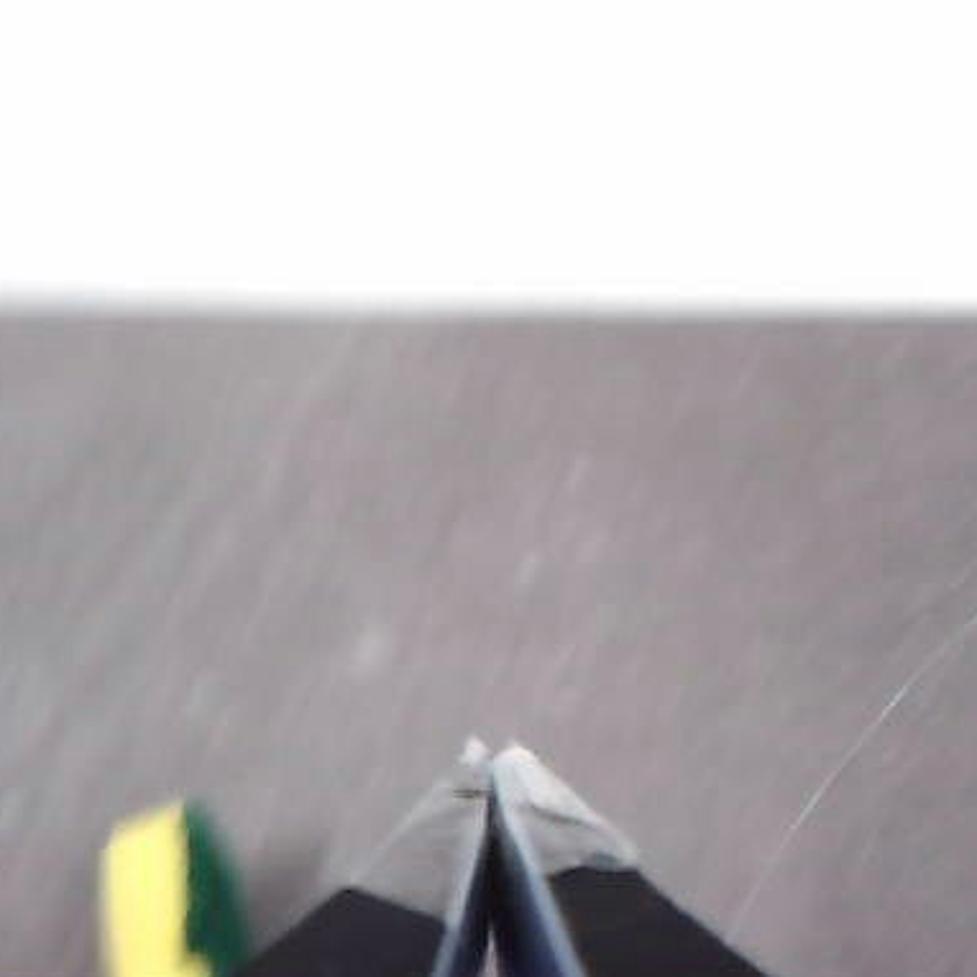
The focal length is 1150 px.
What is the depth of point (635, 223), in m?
0.729
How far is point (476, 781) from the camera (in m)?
0.120
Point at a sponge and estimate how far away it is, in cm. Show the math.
Pixel: (172, 904)
Edges: (101, 904), (241, 899)
Size in the image = sqrt((241 - 101)^2 + (904 - 899)^2) = 140 px
Physical size: about 4.1 cm
Distance = focal length * physical size / size in the image = 1150 * 4.1 / 140 = 33.7 cm
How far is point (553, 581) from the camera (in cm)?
54.4
